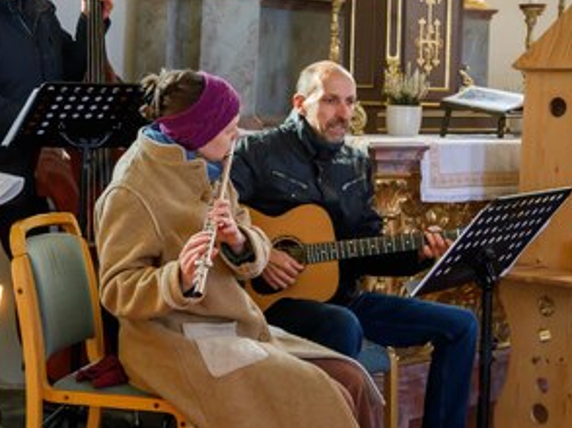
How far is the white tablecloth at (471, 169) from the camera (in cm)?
561.3
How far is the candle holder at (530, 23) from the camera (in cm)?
685.2
